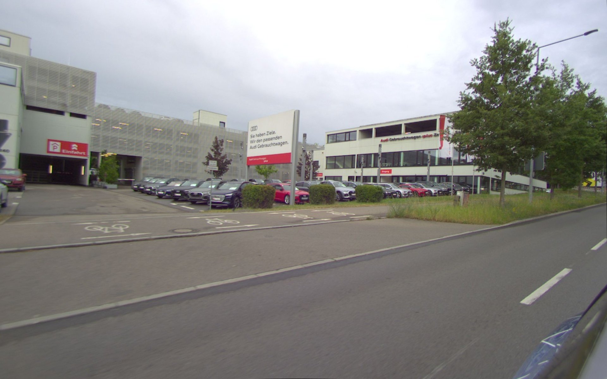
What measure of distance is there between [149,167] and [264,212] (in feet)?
161

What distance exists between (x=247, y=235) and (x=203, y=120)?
57556 millimetres

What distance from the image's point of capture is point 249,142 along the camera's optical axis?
82.6 ft

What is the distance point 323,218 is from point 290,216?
1.26 metres

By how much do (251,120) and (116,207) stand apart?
463 inches

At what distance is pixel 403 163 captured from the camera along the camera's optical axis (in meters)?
52.3

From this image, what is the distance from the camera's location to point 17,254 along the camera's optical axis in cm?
579

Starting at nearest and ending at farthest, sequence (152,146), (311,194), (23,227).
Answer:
1. (23,227)
2. (311,194)
3. (152,146)

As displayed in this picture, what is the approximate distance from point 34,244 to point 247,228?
4.73 metres

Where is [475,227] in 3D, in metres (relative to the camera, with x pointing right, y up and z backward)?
(6.64, -1.52, -11.81)

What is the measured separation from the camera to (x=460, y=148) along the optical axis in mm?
20308

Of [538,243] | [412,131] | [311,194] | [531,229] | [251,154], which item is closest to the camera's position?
[538,243]

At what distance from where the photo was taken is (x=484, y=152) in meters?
16.7

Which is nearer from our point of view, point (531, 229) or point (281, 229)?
point (281, 229)

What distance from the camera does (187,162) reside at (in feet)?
195

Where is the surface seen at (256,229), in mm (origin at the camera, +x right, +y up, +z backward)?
(-1259, -1225, -9166)

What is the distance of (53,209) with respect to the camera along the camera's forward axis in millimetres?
14604

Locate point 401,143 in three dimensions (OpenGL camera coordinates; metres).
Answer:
(17.16, 6.88, -52.52)

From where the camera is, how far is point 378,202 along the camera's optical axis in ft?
66.7

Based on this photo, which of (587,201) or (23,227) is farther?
(587,201)

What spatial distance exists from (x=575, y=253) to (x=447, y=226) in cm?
450

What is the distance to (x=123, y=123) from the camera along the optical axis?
52.3 metres

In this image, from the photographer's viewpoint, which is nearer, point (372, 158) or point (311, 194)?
point (311, 194)
